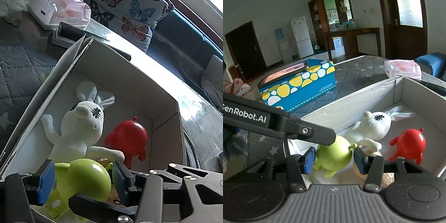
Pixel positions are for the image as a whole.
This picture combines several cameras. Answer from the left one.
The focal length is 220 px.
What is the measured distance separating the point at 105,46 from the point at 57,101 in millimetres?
118

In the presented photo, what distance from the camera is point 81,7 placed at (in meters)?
0.428

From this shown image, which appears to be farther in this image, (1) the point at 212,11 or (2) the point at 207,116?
(1) the point at 212,11

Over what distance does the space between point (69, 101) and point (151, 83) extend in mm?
142

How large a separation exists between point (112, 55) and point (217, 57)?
6.095ft

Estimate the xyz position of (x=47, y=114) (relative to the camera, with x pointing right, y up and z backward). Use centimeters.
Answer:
(-7.8, -0.4, -25.7)

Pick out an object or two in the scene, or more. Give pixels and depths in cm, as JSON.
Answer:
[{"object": "glossy green round toy", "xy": [83, 185], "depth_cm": 15.2}, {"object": "white knitted rabbit", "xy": [83, 129], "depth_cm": 23.3}, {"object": "open white cardboard box", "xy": [166, 109], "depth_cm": 37.9}, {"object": "glossy red round toy", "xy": [128, 137], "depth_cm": 27.5}]

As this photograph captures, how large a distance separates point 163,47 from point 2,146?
180.3 cm

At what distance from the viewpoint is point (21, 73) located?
292mm

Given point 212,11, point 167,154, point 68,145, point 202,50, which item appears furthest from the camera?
point 212,11

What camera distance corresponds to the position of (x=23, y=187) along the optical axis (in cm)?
8.3

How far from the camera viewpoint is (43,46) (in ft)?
1.197

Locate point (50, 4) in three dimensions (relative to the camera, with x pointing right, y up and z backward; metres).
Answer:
(-0.112, 0.206, -0.366)

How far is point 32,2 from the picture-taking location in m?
0.389

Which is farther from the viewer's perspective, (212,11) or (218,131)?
(212,11)

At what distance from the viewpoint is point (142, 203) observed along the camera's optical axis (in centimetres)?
7.8

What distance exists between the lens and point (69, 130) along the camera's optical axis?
232 mm

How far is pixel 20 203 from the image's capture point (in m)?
0.071
